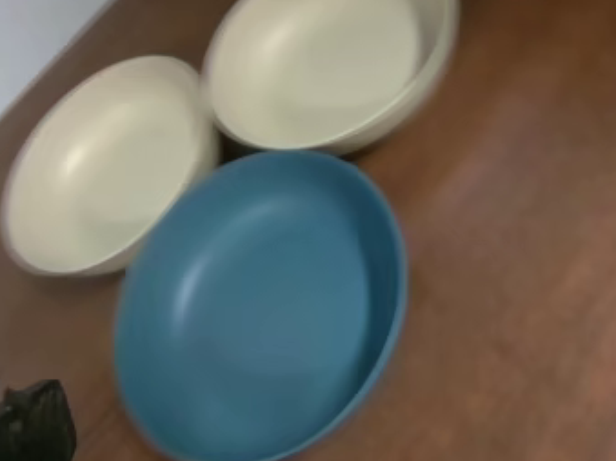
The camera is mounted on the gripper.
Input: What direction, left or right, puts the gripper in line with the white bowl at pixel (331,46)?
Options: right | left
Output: left
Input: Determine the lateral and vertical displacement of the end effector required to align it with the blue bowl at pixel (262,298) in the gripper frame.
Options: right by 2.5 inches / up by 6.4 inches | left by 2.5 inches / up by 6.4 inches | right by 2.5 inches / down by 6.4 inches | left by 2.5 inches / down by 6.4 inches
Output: left by 2.5 inches / down by 6.4 inches
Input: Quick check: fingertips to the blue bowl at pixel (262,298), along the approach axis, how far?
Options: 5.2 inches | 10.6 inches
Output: 10.6 inches
